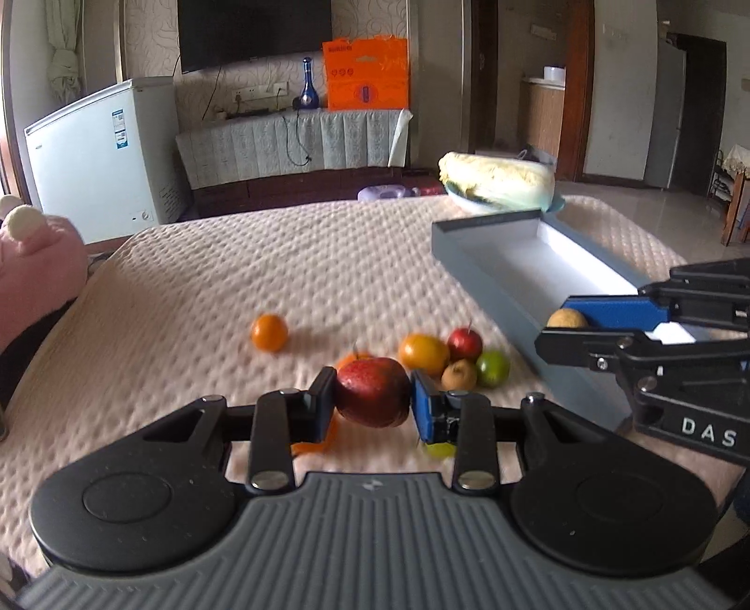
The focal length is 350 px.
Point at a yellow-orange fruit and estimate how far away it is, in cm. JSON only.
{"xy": [423, 354], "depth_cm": 25.5}
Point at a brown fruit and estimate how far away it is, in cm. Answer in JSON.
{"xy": [459, 374], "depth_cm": 24.1}
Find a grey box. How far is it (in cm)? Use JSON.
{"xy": [530, 277], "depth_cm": 37.5}
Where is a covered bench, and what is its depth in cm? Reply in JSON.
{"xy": [290, 146], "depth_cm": 164.5}
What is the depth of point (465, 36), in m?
1.706
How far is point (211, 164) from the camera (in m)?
1.643
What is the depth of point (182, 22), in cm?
136.8
